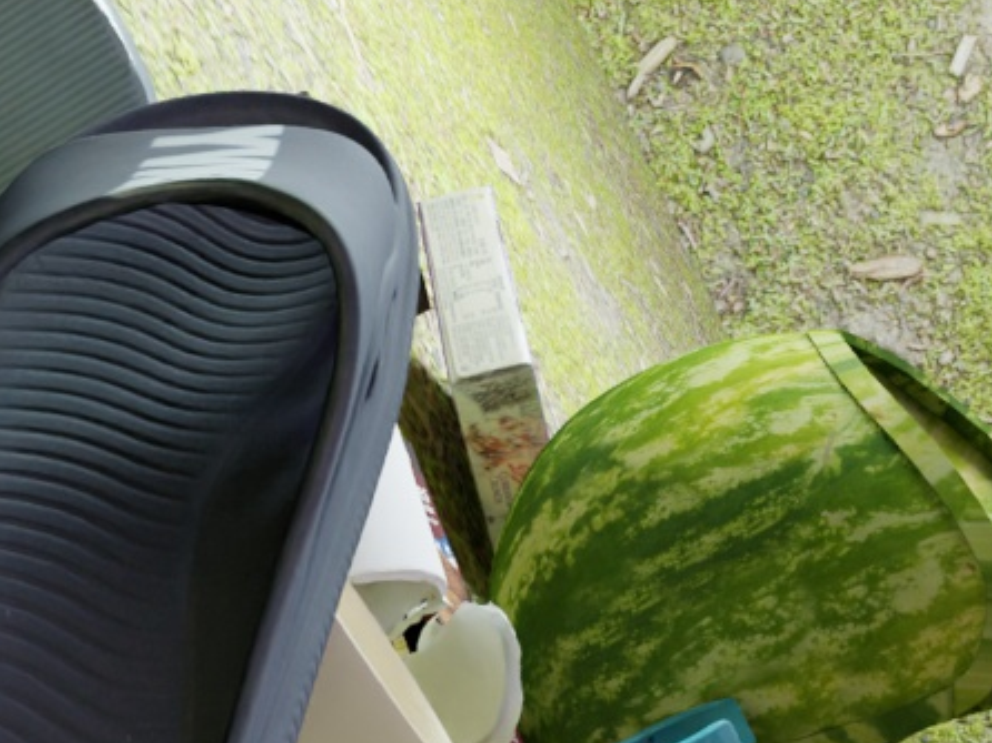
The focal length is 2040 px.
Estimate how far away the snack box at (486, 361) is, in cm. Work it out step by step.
Edge pixels: (423, 200), (502, 525)
Physical size ≈ 16.7 cm
Size in pixels = √((502 − 423)² + (525 − 200)²) = 334 px
Depth = focal length × physical size ÷ size in pixels = 2040 × 16.7 ÷ 334 = 102.0 cm
